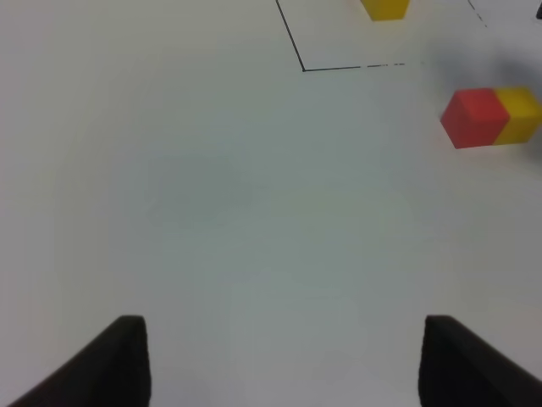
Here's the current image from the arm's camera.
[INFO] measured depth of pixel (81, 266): 40.9cm
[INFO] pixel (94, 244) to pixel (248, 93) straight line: 23.9cm
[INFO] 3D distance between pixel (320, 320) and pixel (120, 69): 36.7cm
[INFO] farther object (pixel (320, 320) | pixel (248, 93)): pixel (248, 93)
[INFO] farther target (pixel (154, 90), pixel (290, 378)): pixel (154, 90)
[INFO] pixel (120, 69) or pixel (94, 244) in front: pixel (94, 244)
